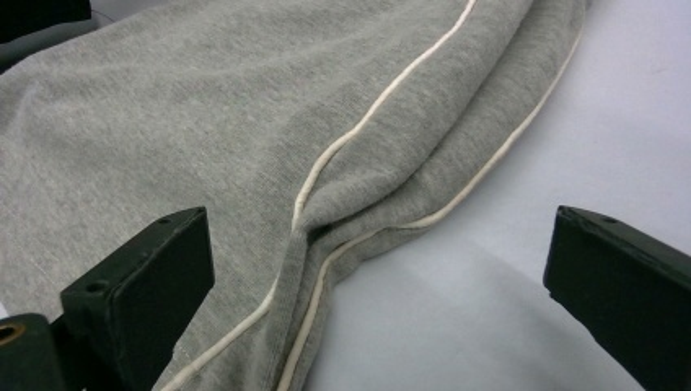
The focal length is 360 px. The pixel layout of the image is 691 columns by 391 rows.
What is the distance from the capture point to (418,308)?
0.372ft

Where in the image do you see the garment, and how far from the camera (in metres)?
(245, 123), 0.166 metres

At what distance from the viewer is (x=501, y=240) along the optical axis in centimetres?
12.0

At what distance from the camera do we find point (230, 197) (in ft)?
0.473

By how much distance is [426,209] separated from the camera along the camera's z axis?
120 mm

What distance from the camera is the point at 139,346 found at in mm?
62

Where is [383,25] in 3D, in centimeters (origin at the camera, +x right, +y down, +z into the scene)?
(1.9, -8.3, 17.3)

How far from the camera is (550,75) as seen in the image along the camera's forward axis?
13.8cm

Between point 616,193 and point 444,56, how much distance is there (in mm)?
76

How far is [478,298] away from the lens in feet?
0.366

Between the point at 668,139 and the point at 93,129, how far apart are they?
0.246 m

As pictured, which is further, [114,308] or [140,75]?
[140,75]

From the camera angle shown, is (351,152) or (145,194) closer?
(351,152)

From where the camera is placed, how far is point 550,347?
0.102m

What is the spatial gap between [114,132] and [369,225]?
137 millimetres

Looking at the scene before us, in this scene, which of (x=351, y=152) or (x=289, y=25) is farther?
(x=289, y=25)

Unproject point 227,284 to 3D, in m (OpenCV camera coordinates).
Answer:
(-0.042, 0.032, 0.128)

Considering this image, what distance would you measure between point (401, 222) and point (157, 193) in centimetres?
10.6
